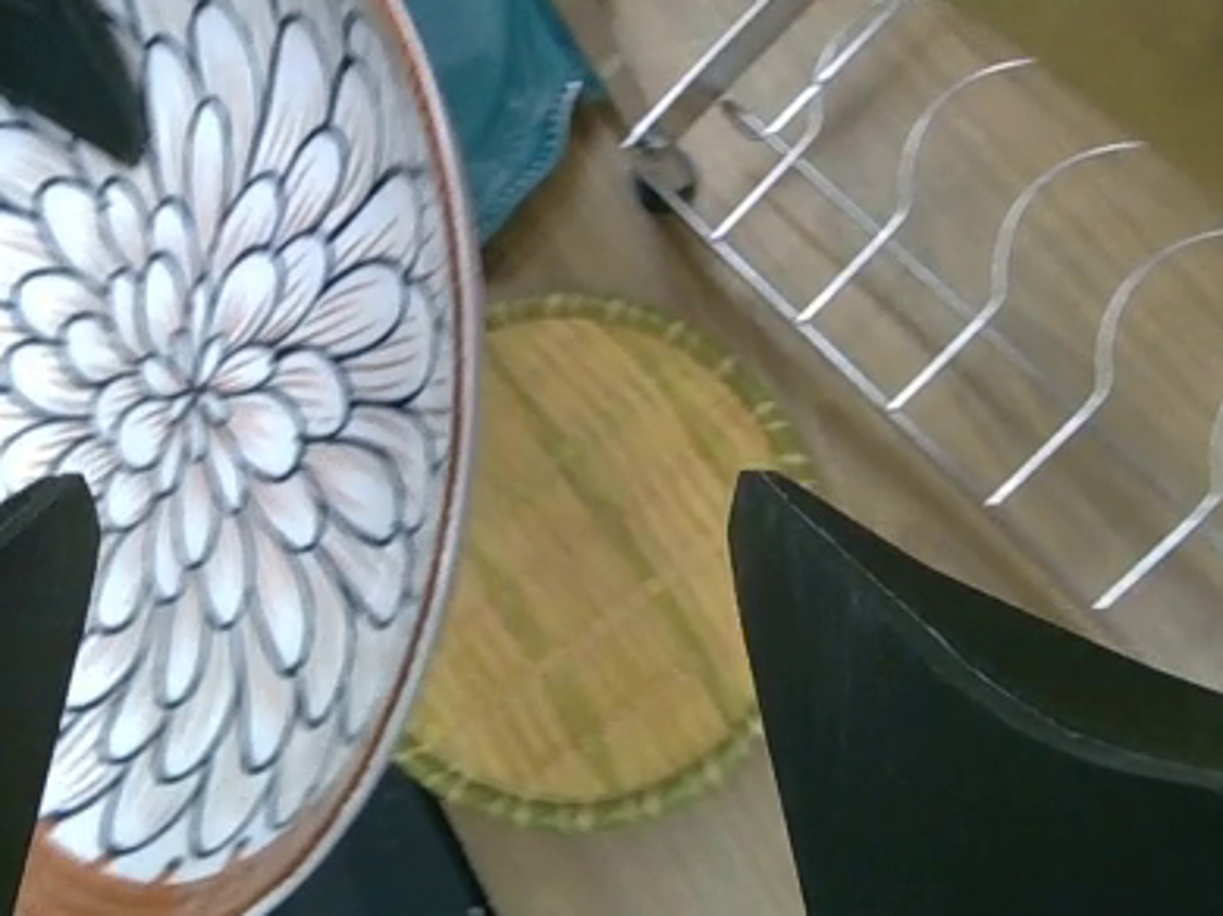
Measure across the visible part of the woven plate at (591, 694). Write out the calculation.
Actual size ≈ 17.0 cm
Edge pixels: (561, 825), (664, 318)
Size in the image = √((664 - 561)² + (825 - 318)²) = 517 px
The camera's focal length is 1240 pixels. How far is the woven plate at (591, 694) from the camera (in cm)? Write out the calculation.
Depth = focal length × actual size / size in the image = 1240 × 17.0 / 517 = 40.8 cm
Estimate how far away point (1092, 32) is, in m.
0.07
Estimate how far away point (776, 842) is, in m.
0.40
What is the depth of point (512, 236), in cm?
46.4
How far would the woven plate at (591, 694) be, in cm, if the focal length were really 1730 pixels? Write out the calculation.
Depth = focal length × actual size / size in the image = 1730 × 17.0 / 517 = 56.9 cm
